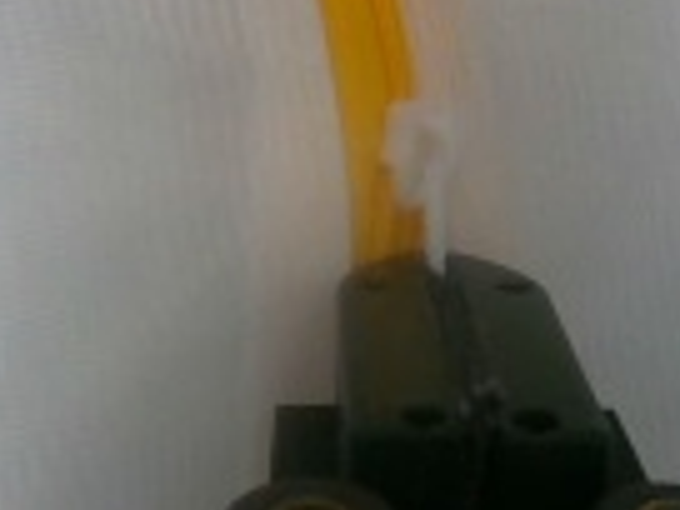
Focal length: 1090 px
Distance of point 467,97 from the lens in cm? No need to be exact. Somewhere near 11 centimeters.
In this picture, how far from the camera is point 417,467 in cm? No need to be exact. Somewhere near 8 centimeters.
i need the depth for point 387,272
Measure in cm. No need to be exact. The camera is 10 centimeters from point 387,272.
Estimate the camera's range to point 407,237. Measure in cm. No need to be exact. It's roughly 11 centimeters from the lens.
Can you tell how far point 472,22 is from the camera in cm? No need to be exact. Estimated at 11 centimeters.
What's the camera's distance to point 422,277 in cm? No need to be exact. Somewhere near 10 centimeters.
